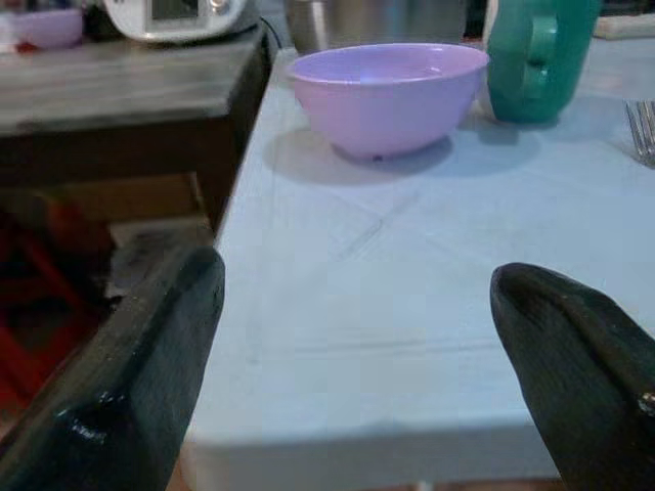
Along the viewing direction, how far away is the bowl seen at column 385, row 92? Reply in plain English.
24.7 centimeters from the camera.
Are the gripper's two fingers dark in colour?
Yes, both are black
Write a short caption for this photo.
Gripper facing tableware on a white table
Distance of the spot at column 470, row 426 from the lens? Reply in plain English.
13.9 centimeters or so.
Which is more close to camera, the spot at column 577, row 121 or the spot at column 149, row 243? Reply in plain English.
Pretty sure it's the spot at column 577, row 121.
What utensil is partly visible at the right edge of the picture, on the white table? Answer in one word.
Fork
